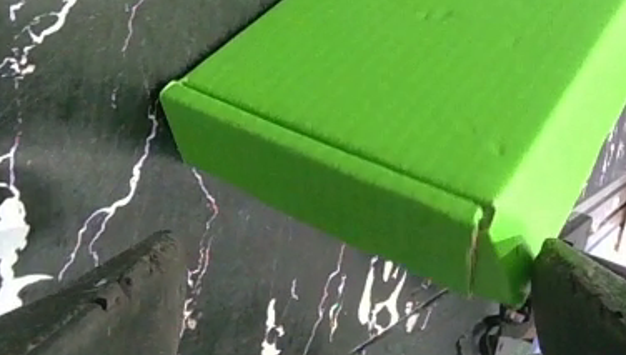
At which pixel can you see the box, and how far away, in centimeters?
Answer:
<423, 94>, 15.8 cm
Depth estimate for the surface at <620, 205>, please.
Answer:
I'd estimate 75.2 cm.
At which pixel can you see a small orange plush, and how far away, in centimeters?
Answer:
I don't see a small orange plush.
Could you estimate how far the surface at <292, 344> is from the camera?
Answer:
Approximately 25.8 cm.
